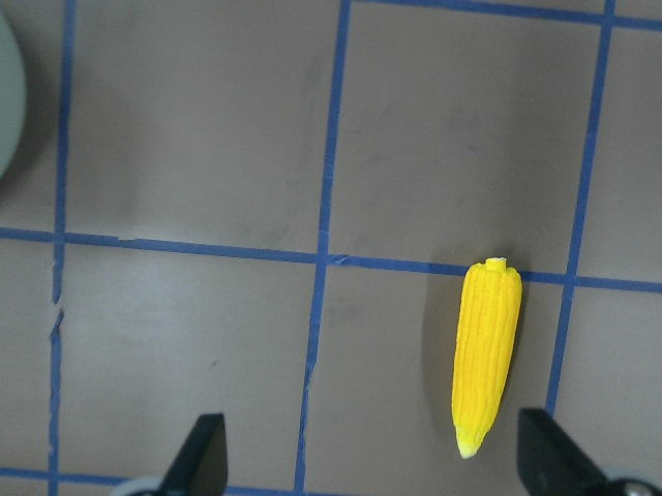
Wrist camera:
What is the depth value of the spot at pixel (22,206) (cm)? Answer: Maybe 44.3 centimetres.
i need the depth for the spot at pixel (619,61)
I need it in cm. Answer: The spot at pixel (619,61) sits about 43.0 centimetres away.
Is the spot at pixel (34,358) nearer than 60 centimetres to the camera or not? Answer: Yes.
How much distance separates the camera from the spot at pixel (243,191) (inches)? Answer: 17.4 inches from the camera.
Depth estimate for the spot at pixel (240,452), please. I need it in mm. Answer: The depth is 473 millimetres.
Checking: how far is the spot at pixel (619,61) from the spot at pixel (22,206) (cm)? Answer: Straight line: 56.1 centimetres.
